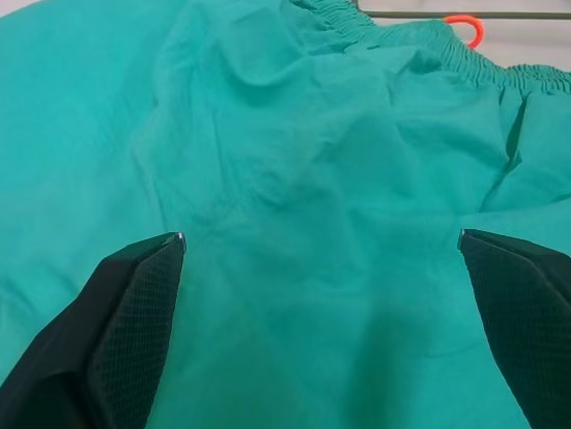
**How far away does the fabric located at 312,186 sit from the point where this was shot?**
0.176m

**How far apart are the fabric located at 312,186 and pixel 412,99 in real space, point to point?**
0.075m

**Estimate the camera's range to pixel 515,352.**
0.080m

**What is the distance between the camera and pixel 524,153?**
0.191m

**Does pixel 334,139 appear deeper in the image than pixel 172,20? Return a boolean.**
false

**Which is nearer to us in this shot, pixel 412,99 or pixel 339,419?**
pixel 339,419

